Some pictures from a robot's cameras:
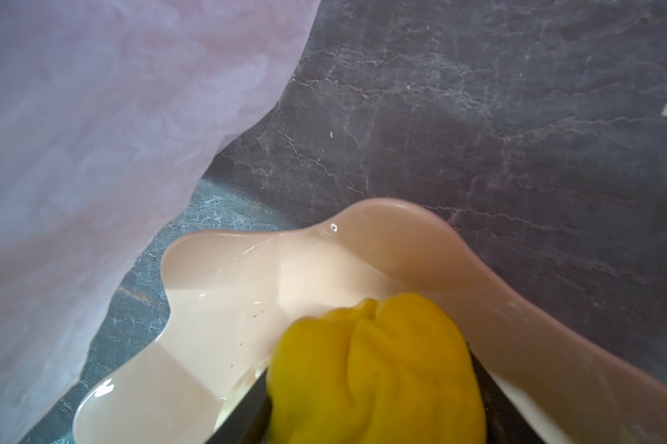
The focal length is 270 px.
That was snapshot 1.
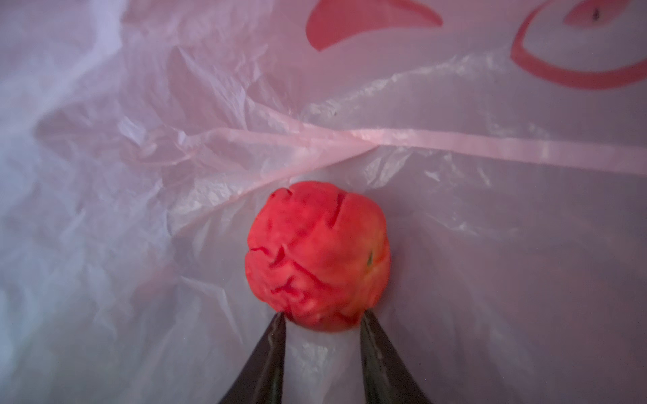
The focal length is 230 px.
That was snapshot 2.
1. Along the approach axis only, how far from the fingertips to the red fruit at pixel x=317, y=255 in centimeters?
0.7
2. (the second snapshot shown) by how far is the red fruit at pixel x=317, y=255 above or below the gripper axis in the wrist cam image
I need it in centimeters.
2.9 up
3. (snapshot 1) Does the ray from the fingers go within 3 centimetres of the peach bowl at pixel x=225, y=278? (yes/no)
No.
